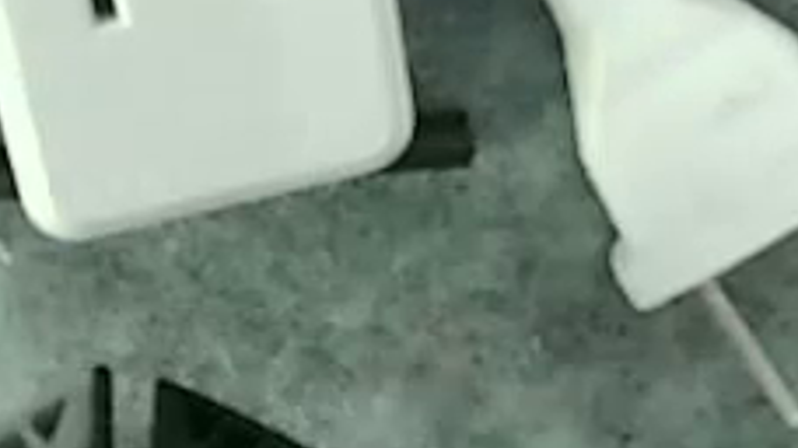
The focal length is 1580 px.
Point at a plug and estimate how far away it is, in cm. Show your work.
Pixel: (715, 134)
Edges: (603, 204), (782, 26)
Apparent size = sqrt((782 - 603)^2 + (204 - 26)^2) = 252 px
Actual size: about 1.9 cm
Distance from the camera = focal length * actual size / apparent size = 1580 * 1.9 / 252 = 11.9 cm
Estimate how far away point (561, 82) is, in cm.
13.3
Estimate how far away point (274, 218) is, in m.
0.14
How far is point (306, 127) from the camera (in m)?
0.11
